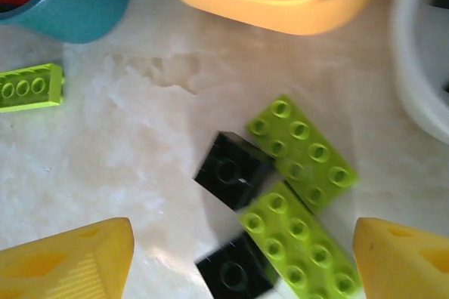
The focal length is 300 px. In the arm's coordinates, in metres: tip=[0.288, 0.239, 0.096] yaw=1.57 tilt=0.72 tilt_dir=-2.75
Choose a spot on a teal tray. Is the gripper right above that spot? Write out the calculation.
Teal tray: at (83, 4)
Spot straight below the gripper: (282, 213)
Gap right in the picture ≈ -0.117 m
Gap up in the picture ≈ 0.127 m
Picture right, in the arm's axes = (cos(yaw), sin(yaw)) = (cos(1.57), sin(1.57)) = (0.001, 1.000)
Picture up, in the arm's axes = (-sin(yaw), cos(yaw)) = (-1.000, 0.001)
Move = gap right × picture right + gap up × picture up = -0.117 × (0.001, 1.000) + 0.127 × (-1.000, 0.001) = (-0.127, -0.117) m
New position = tip + move = (0.288, 0.239) + (-0.127, -0.117) = (0.161, 0.122) m
Distance to move = √((-0.127)² + (-0.117)²) = 0.173 m
Lined up (within 0.02 m)? 0.173 ≥ 0.02, so no
